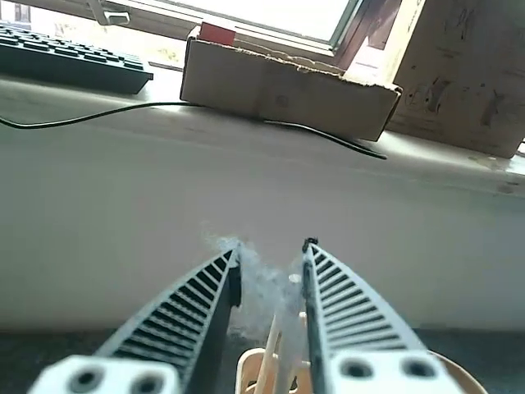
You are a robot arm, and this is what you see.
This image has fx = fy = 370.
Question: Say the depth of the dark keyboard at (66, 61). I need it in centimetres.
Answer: 27.4 centimetres

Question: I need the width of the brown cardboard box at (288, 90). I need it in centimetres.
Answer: 4.9 centimetres

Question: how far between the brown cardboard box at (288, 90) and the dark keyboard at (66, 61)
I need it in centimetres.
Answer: 17.0 centimetres

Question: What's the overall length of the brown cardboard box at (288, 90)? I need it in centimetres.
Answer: 18.3 centimetres

